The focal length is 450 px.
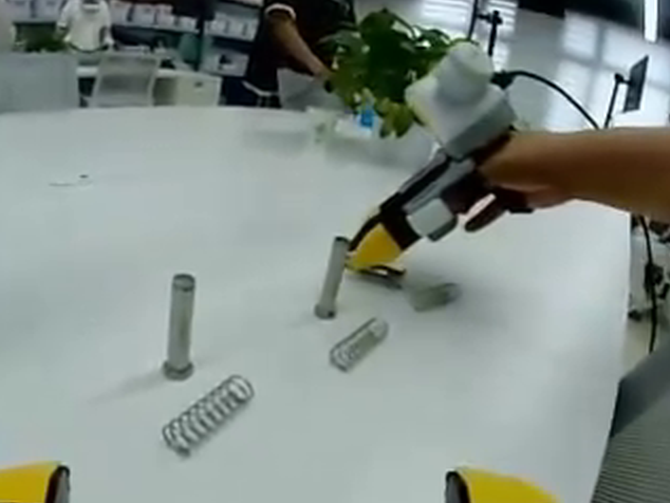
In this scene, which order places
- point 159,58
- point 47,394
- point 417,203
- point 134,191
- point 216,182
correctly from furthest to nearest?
point 159,58
point 216,182
point 134,191
point 417,203
point 47,394

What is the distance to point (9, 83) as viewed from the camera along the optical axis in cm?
86.9

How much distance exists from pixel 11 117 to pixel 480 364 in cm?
103.9

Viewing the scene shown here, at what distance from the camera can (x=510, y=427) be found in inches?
9.64

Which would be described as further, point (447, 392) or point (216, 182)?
point (216, 182)

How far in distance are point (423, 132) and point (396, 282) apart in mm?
608

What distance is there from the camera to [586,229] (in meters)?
0.859

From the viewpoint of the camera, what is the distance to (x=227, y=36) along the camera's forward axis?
13.792ft

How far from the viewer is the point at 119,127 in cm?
81.4

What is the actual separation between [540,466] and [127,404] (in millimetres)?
229

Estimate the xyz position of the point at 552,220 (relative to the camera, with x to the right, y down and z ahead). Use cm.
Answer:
(44.2, -6.3, 82.7)

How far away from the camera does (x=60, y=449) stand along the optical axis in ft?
0.515

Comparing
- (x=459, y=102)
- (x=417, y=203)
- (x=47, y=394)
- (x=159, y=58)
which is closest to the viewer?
(x=47, y=394)

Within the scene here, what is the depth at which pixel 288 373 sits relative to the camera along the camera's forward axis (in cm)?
25.2

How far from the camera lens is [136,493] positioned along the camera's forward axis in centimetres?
15.1

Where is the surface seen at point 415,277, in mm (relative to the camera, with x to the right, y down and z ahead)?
(76, 24, 417)

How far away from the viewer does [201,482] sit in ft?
0.548

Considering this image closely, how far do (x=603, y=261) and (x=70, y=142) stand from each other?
922 mm

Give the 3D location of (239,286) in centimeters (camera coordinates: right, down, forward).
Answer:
(-7.2, 2.6, 33.2)

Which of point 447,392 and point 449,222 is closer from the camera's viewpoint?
point 447,392

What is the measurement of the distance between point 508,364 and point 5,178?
579 mm

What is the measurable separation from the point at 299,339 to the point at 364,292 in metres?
0.099

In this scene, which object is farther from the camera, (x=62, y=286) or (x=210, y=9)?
(x=210, y=9)
